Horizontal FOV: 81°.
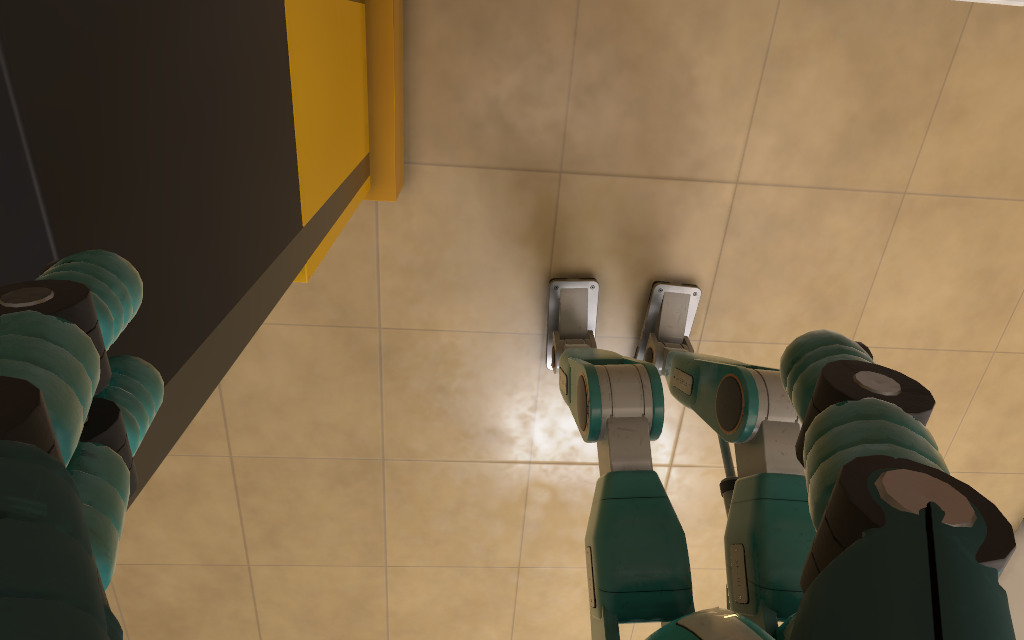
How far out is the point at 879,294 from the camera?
1231mm

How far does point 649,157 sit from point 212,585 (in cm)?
142.6

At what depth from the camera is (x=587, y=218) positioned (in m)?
1.127

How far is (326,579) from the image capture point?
1496mm

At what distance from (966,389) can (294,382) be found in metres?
1.474

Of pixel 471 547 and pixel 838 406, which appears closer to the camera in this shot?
pixel 838 406

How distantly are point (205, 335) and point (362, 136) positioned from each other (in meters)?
0.574

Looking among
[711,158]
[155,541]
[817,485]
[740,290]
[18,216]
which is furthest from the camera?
[155,541]

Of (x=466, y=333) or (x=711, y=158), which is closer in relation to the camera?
(x=711, y=158)

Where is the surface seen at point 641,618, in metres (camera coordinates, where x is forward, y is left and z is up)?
(0.673, -0.145, -0.334)

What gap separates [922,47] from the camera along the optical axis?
1028mm

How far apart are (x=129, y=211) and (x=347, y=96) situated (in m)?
0.529

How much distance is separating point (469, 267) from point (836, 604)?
3.627 ft

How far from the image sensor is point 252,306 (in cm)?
44.7

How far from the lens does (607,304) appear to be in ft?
3.962

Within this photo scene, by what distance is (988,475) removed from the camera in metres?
1.464

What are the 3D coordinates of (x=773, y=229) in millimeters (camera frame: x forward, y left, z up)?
(1157, -504, 174)

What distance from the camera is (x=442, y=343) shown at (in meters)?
1.226

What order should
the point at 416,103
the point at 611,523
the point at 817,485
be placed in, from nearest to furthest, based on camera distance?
the point at 817,485, the point at 611,523, the point at 416,103

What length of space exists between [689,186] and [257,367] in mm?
922

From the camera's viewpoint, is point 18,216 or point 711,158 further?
point 711,158

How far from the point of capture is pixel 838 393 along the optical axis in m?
0.105

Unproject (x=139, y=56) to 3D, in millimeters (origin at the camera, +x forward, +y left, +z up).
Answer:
(283, 175, 124)
